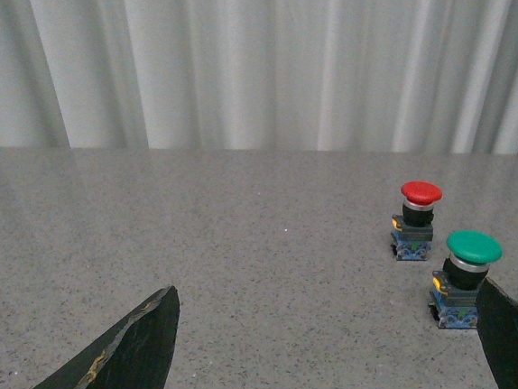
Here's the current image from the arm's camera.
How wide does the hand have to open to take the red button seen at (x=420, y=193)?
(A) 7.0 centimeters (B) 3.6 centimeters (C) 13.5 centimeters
(B)
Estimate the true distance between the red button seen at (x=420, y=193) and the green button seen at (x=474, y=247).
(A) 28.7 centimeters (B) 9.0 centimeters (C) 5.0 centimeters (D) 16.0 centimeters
(B)
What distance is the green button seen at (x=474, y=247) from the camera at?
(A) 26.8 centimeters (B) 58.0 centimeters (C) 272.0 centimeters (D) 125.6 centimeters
(A)
